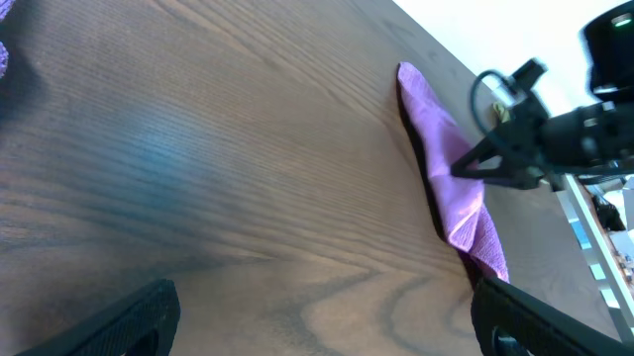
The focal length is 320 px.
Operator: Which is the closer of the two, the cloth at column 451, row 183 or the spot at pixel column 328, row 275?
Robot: The spot at pixel column 328, row 275
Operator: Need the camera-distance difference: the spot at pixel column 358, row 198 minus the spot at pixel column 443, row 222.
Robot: Approximately -70 mm
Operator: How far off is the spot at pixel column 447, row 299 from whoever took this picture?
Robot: Approximately 338 mm
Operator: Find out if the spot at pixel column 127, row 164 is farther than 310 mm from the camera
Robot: No
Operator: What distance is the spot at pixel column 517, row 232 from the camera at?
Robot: Approximately 552 mm
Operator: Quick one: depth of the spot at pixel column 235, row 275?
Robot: Approximately 200 mm
